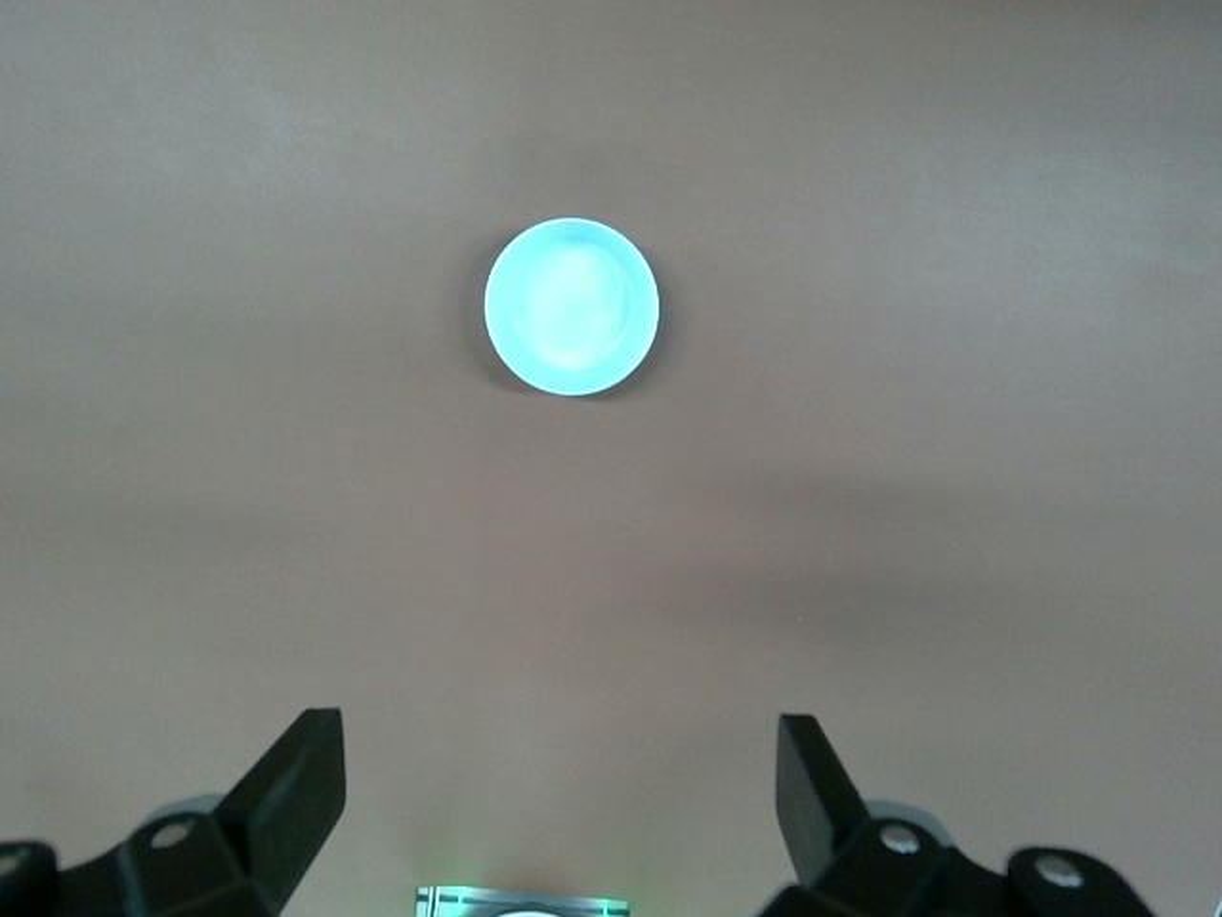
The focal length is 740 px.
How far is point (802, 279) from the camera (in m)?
0.554
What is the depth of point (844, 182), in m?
0.538
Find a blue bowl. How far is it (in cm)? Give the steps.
Pixel: (569, 297)
Edges: (571, 218), (571, 394)
Size in pixels = 394 − 218 = 176 px
True size ≈ 12.2 cm
Distance = focal length × true size / size in pixels = 740 × 12.2 / 176 = 51.3 cm
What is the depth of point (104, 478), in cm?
56.3
